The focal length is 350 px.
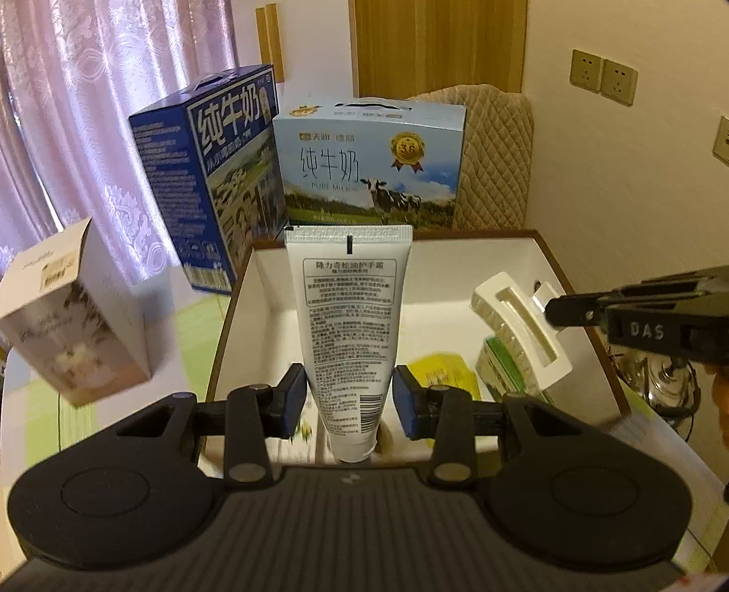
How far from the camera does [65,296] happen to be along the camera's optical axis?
0.816ft

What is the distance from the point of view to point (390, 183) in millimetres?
476

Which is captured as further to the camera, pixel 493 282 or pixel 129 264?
pixel 129 264

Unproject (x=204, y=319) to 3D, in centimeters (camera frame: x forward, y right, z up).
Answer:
(44.9, -22.1, -3.3)

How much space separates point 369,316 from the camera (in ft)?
0.41

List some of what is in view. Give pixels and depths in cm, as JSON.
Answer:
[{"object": "yellow packet", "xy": [442, 370], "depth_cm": 36.2}, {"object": "small white carton", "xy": [73, 318], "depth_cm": 26.6}, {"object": "white hand cream tube", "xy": [351, 309], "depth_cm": 12.2}]

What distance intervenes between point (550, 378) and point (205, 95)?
1.362 feet

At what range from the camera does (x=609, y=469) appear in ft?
0.17

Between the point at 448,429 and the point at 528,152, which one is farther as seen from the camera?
the point at 528,152

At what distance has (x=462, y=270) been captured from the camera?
16.46 inches

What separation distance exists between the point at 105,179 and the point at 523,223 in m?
1.42

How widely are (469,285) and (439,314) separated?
5.4cm

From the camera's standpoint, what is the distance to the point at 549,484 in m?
0.05

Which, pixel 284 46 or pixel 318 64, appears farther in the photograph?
pixel 284 46

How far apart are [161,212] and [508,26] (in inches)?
32.44

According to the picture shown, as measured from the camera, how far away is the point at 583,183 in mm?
714

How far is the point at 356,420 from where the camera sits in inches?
5.78

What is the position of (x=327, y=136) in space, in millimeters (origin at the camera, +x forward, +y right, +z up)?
(450, -51, 223)
